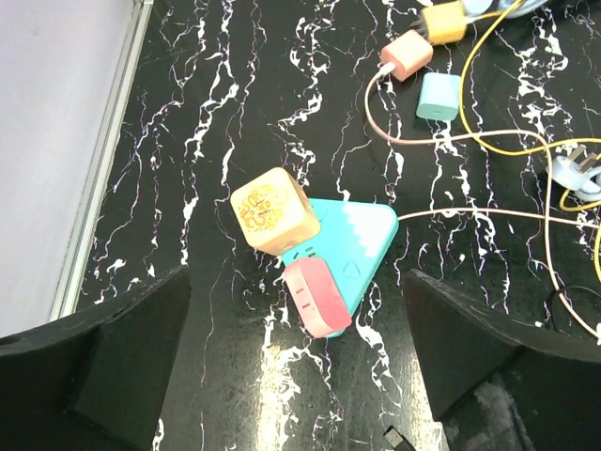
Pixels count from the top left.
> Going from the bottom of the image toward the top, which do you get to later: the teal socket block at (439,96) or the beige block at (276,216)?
The teal socket block
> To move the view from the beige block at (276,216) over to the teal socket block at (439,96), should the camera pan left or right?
Right
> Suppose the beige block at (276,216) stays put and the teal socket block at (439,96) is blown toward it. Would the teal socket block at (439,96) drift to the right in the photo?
No
